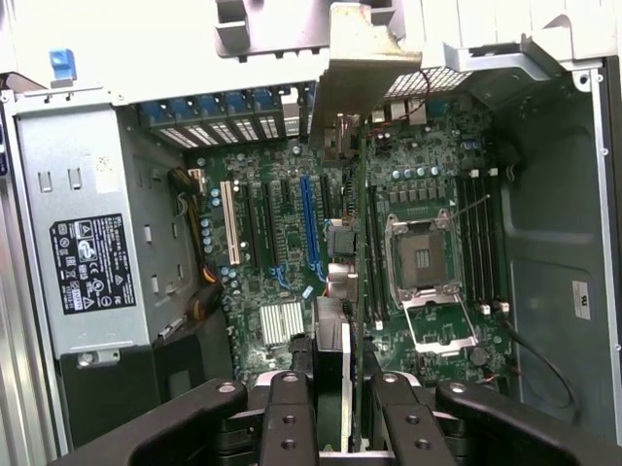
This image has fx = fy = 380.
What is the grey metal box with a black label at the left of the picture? a power supply
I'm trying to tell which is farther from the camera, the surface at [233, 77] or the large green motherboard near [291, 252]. the large green motherboard near [291, 252]
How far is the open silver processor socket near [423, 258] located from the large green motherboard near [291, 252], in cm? 14.1 centimeters
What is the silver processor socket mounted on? the green motherboard
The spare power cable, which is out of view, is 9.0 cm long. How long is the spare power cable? 9.0 cm
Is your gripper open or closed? closed, holding a card
